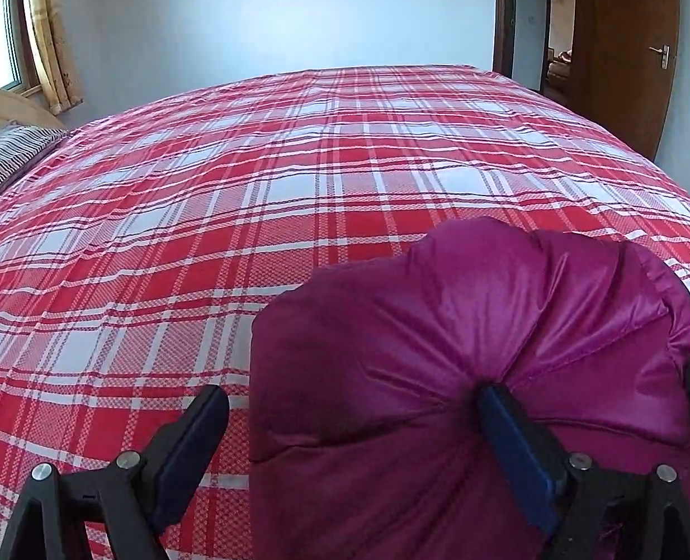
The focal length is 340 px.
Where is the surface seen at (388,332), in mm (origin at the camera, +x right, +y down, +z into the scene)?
(13, 16, 103)

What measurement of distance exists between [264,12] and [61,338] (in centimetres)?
198.7

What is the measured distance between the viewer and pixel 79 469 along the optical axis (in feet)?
0.414

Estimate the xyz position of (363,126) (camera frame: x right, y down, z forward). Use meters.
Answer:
(0.024, -0.211, 0.441)

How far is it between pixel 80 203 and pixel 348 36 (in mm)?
1801

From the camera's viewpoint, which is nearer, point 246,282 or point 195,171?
point 246,282

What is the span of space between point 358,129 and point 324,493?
1.420 ft

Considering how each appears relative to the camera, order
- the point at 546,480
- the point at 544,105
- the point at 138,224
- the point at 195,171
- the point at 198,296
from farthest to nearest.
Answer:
the point at 544,105, the point at 195,171, the point at 138,224, the point at 198,296, the point at 546,480

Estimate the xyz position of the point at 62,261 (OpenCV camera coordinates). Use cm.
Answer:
(-30.3, -2.3, 27.7)

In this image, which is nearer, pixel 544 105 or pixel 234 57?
pixel 544 105

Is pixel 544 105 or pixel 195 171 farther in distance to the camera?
pixel 544 105

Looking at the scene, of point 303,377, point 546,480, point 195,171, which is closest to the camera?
point 546,480

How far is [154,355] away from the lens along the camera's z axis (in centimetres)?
18.5

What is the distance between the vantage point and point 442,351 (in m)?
0.102

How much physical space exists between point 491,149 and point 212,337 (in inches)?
14.45

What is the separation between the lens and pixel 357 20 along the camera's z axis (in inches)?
60.33

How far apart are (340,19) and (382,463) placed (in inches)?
81.95

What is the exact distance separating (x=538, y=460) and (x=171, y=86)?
7.457 feet

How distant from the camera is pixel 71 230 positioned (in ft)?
1.048

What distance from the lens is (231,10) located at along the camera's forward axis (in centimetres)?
140.3

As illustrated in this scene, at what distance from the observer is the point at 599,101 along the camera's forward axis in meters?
1.599

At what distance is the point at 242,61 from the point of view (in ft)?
5.335

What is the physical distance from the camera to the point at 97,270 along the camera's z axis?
0.852 feet
